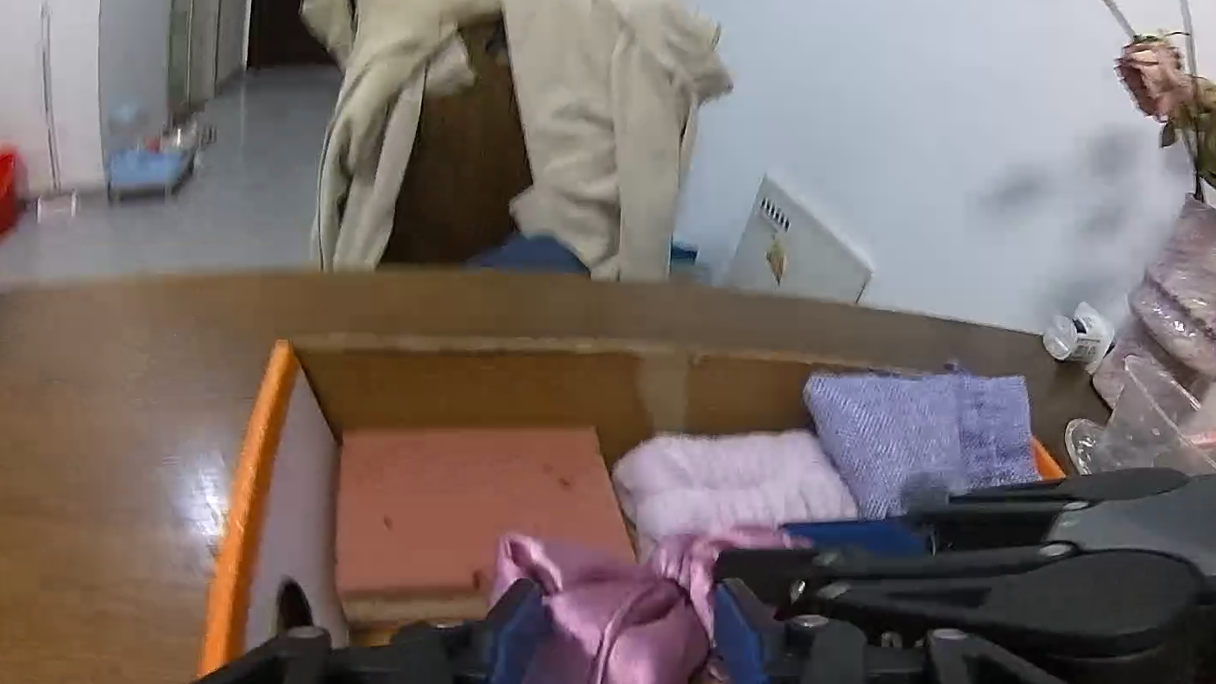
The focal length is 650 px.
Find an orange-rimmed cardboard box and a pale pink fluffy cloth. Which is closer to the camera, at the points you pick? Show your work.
Orange-rimmed cardboard box: at (250, 480), depth ≈ 15.0 cm
Pale pink fluffy cloth: at (730, 484), depth ≈ 24.3 cm
Comparison: 15.0 < 24.3
Answer: orange-rimmed cardboard box
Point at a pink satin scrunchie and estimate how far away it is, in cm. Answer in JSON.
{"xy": [625, 627], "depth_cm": 17.0}
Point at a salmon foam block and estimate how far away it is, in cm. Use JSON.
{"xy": [471, 506], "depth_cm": 21.3}
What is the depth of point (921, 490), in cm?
24.1
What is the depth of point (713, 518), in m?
0.232
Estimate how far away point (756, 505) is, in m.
0.240
